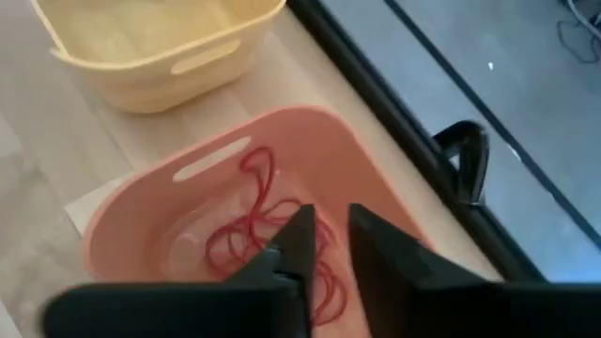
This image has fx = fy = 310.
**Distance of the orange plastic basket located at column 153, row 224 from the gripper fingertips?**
123 millimeters.

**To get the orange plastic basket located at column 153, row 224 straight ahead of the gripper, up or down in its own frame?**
Down.

